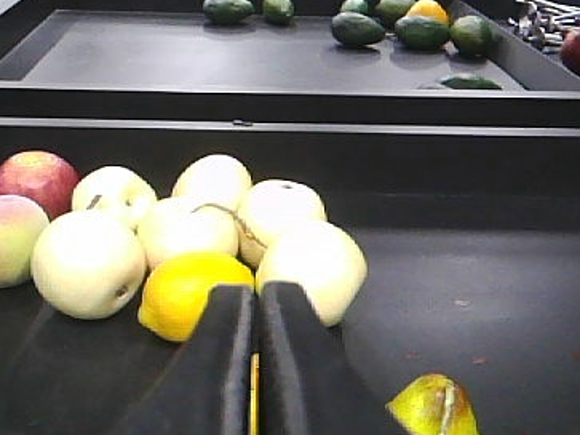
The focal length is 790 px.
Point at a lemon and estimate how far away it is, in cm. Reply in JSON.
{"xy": [176, 293], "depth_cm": 56.3}
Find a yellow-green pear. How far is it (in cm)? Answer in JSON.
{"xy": [432, 408], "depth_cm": 40.9}
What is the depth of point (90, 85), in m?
0.912
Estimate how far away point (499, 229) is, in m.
0.763
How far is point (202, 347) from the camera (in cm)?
9.5
